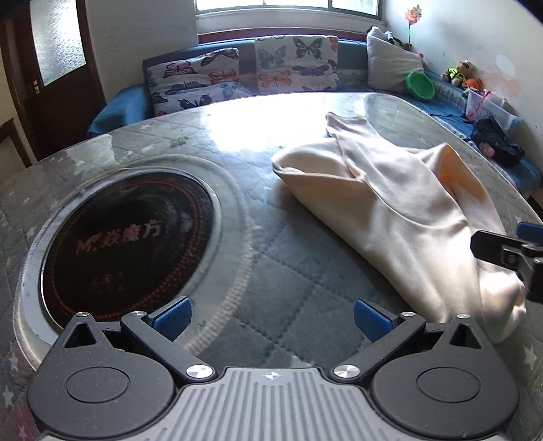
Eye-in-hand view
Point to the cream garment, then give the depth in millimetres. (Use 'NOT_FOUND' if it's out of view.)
400,217, 193 mm
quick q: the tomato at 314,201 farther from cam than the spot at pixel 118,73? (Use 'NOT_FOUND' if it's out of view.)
NOT_FOUND
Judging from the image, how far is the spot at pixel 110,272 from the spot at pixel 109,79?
1934 mm.
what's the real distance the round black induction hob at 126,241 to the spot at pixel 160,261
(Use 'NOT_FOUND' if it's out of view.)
59 mm.
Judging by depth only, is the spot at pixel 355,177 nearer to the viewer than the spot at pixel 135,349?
Nope.
